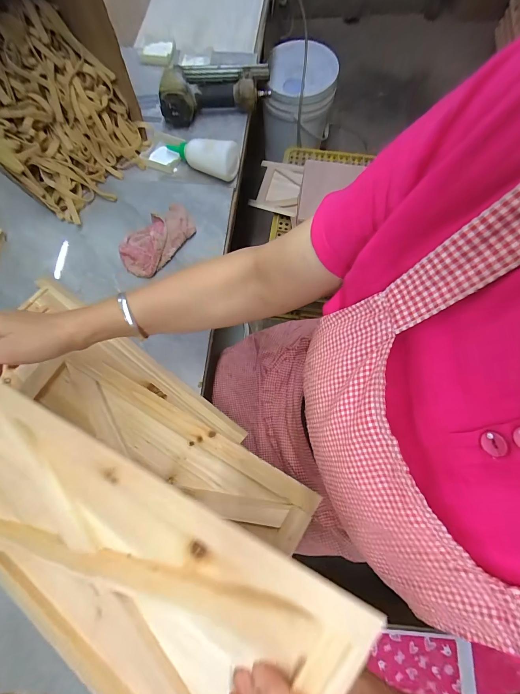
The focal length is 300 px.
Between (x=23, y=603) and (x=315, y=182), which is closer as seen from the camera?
(x=23, y=603)

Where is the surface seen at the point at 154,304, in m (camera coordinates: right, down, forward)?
(-0.118, -0.048, 0.333)

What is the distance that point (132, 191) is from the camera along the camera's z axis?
587mm

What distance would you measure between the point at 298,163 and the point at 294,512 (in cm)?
118.5

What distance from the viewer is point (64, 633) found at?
0.29 meters

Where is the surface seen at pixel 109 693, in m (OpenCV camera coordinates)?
(-0.139, 0.318, 0.271)

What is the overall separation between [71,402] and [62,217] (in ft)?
1.20

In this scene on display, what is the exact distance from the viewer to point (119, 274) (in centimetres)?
54.1

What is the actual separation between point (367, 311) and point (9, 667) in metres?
0.61

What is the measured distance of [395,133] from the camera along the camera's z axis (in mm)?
1762

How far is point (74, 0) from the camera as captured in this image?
443 millimetres

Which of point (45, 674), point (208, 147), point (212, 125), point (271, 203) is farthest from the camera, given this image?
point (271, 203)

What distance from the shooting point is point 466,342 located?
0.17m

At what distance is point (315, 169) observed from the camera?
2.250 ft

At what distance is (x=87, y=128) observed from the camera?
53.8 cm

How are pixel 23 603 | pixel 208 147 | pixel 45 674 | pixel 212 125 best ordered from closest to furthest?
pixel 23 603
pixel 45 674
pixel 208 147
pixel 212 125

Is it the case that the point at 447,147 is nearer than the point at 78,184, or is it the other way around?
the point at 447,147

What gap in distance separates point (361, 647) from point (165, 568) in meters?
0.15

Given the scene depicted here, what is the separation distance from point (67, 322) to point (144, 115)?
58.8 centimetres

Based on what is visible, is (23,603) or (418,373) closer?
(418,373)

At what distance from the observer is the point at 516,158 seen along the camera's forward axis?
14.4 cm

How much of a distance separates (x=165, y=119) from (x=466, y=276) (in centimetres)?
69.4

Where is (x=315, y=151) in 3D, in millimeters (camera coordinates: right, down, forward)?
(214, -754, 1138)
